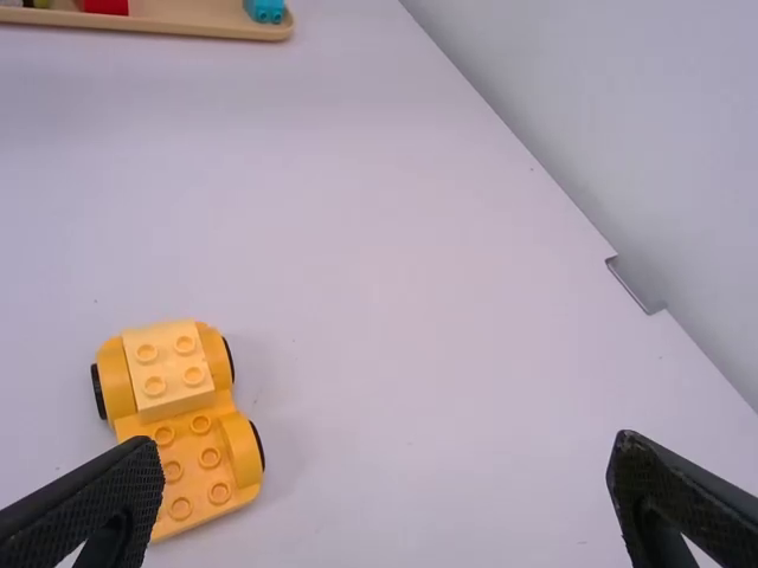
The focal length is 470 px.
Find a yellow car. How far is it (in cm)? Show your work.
Location: (179, 425)
Edge pixels: (143, 328), (219, 516)
Apparent size = sqrt((219 - 143)**2 + (516 - 328)**2) = 203 px
Real size ~ 8.9 cm
Depth = focal length * real size / apparent size = 470 * 8.9 / 203 = 20.6 cm
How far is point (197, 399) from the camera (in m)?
0.206
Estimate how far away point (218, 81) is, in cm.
39.5
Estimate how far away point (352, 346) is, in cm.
28.9
